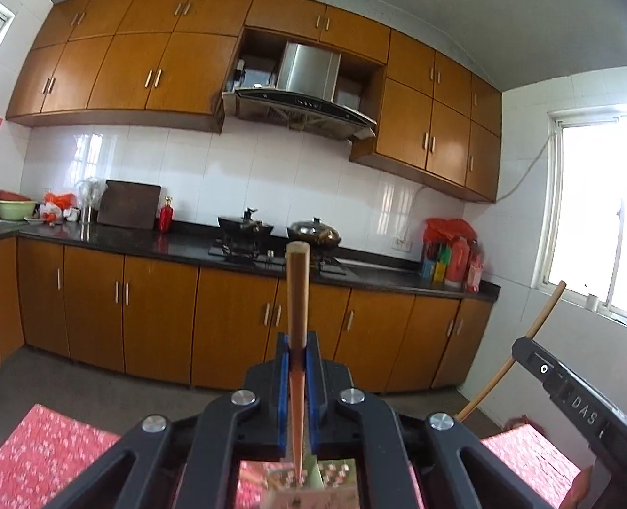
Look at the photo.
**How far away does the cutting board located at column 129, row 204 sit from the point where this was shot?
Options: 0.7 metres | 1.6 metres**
1.6 metres

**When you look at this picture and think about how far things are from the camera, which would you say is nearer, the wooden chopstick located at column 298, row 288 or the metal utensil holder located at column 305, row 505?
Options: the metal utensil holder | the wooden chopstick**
the wooden chopstick

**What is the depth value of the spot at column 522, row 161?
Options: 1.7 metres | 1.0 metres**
1.7 metres

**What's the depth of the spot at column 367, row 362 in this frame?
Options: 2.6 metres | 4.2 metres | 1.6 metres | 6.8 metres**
1.6 metres

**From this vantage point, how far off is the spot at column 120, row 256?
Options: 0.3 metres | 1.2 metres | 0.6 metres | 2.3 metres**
1.2 metres

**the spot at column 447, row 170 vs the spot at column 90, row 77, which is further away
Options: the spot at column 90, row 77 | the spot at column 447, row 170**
the spot at column 447, row 170

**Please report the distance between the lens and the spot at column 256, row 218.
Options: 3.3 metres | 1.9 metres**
1.9 metres

